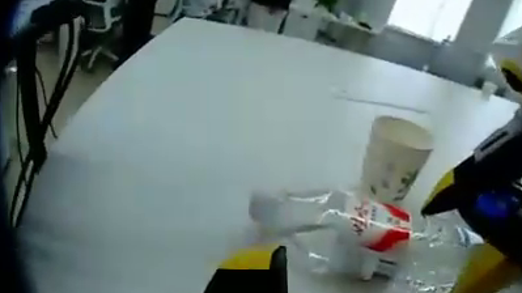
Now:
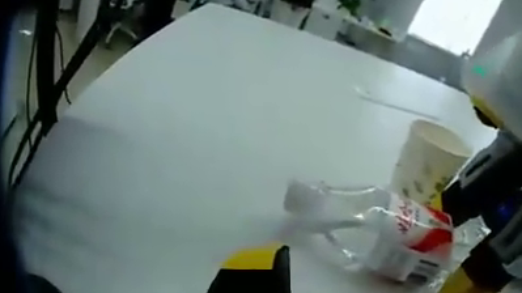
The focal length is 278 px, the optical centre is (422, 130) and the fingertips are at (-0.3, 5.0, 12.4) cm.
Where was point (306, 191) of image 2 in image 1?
[267, 201]
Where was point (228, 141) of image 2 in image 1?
[203, 156]
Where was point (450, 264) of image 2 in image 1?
[411, 260]
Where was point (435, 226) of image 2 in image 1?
[392, 225]
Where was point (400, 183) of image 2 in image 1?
[368, 181]
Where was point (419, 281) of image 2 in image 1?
[383, 279]
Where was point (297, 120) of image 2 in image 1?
[270, 128]
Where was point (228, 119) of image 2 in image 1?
[204, 134]
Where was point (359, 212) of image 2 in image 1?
[317, 216]
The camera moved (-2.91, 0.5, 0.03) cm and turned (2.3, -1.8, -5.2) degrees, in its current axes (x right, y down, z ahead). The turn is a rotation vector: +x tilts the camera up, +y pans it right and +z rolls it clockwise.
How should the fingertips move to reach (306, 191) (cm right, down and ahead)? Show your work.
Same point in image 1: (267, 201)
Lens distortion: too large to triangulate
Depth by eye ~ 16.8 cm
Right of the camera ~ -7.6 cm
Down from the camera ~ 4.0 cm
From the fingertips = (right, down, depth) - fingertips = (-7.6, 4.0, 16.8) - (-0.3, 5.0, 12.4) = (-7.3, -1.0, 4.4) cm
Between the fingers? no
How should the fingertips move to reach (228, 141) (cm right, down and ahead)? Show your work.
Same point in image 1: (203, 156)
Lens distortion: too large to triangulate
Depth by eye ~ 21.8 cm
Right of the camera ~ -18.6 cm
Down from the camera ~ 1.1 cm
From the fingertips = (right, down, depth) - fingertips = (-18.6, 1.1, 21.8) - (-0.3, 5.0, 12.4) = (-18.3, -3.9, 9.4) cm
Between the fingers? no
